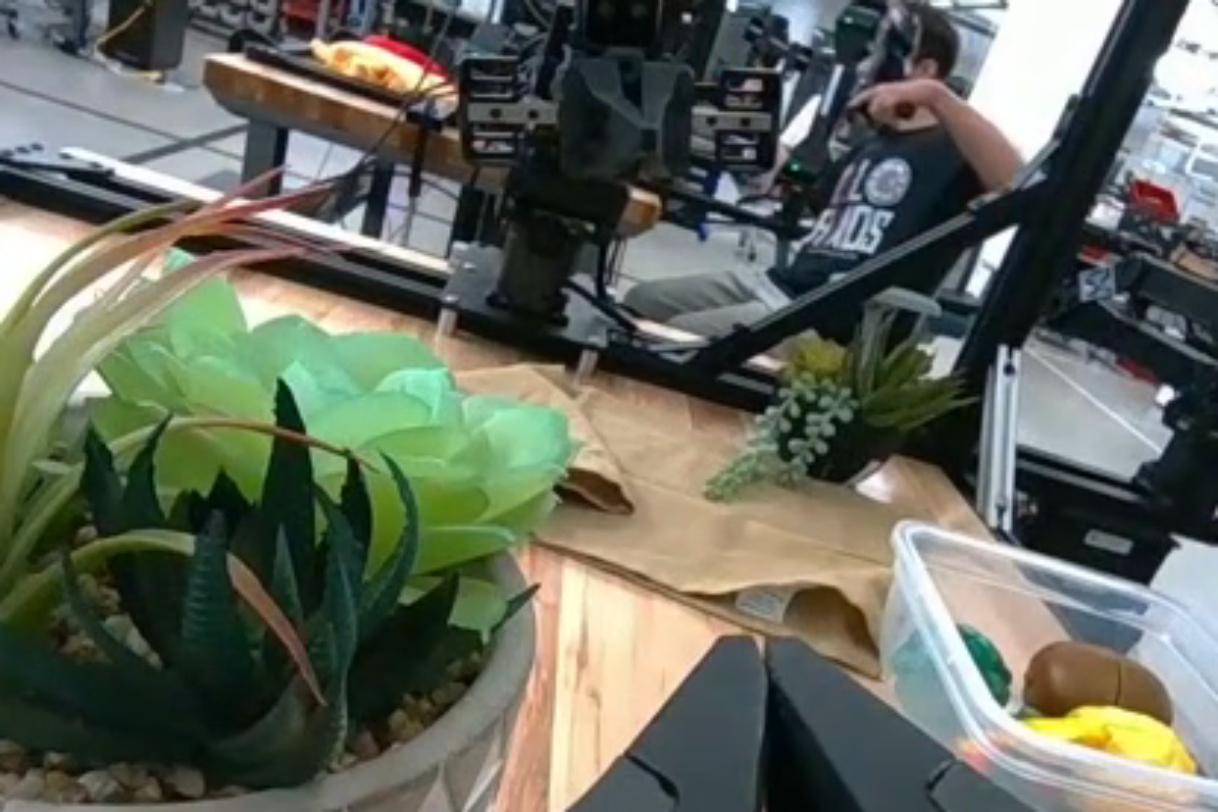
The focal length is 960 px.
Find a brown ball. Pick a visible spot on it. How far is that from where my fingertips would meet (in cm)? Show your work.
Where the fingertips would meet: at (776, 687), depth ≈ 11.0 cm
Brown ball: at (1078, 675), depth ≈ 43.9 cm
Forward = object depth − fingertip depth = 43.9 − 11.0 = 32.9 cm
Right of the fingertips ≈ 17.0 cm
Down from the fingertips ≈ 5.2 cm
Straight-line distance = √(forward² + right² + down²) = √(32.9² + 17.0² + 5.2²) = 37.4 cm
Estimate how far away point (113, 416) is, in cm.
13.1
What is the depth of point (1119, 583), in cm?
48.3
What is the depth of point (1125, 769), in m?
0.325
